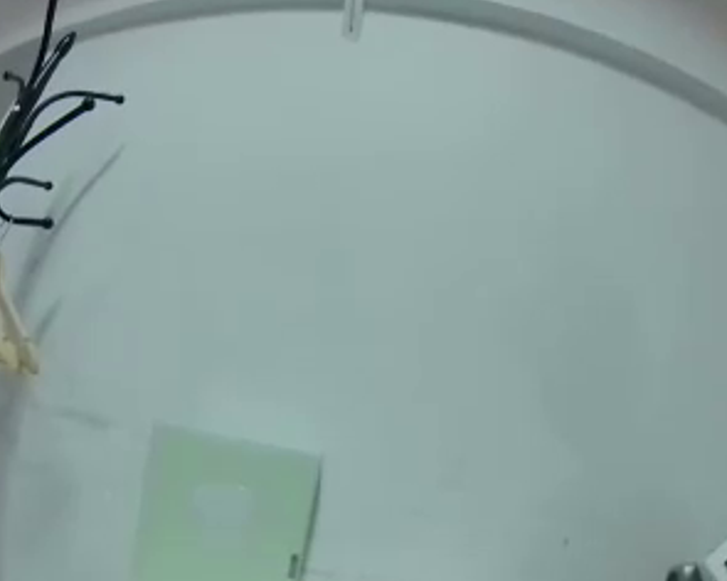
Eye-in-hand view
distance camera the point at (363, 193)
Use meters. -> 0.694 m.
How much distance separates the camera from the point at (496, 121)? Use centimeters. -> 77.3 cm.
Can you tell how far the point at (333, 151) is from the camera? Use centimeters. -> 73.4 cm.
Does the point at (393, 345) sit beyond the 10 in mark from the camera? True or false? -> True.
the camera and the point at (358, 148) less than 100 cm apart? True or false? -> True.
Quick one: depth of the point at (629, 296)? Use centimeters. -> 62.8 cm.
